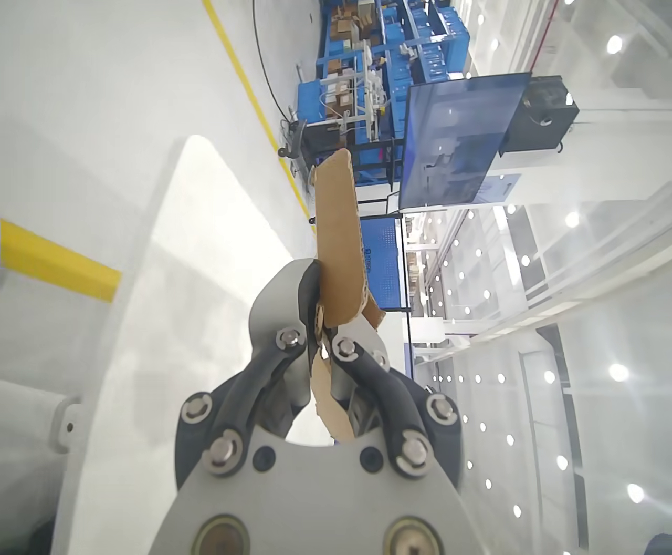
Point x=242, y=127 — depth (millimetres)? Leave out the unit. 1497
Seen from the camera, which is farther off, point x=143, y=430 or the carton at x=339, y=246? point x=143, y=430
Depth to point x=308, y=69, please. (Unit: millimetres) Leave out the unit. 3078
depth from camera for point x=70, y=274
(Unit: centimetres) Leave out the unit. 61.0
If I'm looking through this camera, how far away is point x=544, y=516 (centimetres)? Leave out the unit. 394.3
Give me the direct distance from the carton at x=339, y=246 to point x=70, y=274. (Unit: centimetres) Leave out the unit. 81.5
